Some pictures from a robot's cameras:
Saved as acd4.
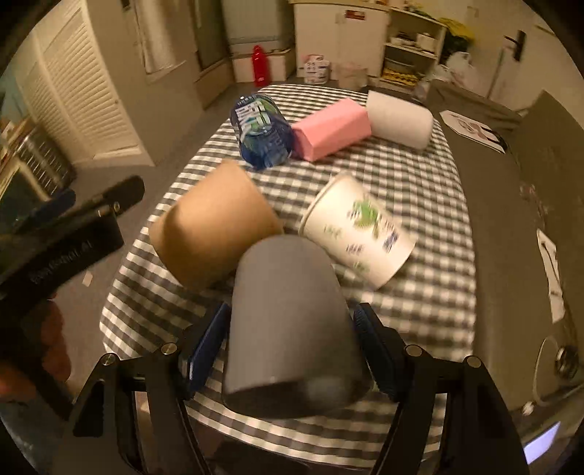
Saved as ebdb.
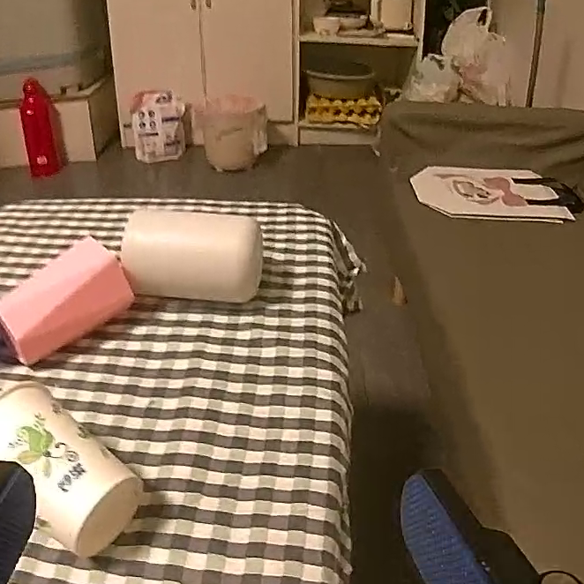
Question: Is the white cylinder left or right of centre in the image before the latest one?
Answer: Right.

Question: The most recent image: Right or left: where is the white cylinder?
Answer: Left.

